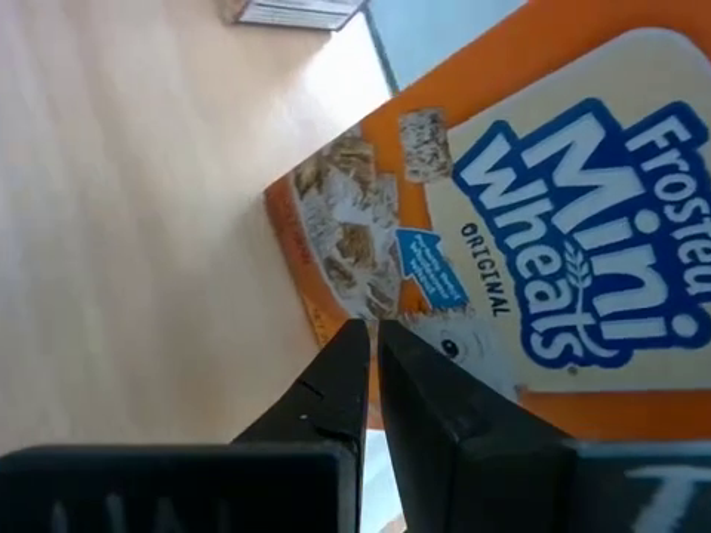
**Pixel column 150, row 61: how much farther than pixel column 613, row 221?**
4.9 centimeters

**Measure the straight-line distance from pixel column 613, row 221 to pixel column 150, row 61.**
11.1 centimeters

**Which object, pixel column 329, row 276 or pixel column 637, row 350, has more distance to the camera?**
pixel column 329, row 276

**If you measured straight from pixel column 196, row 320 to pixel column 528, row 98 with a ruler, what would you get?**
8.5 centimeters

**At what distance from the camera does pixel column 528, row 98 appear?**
7.3 centimeters

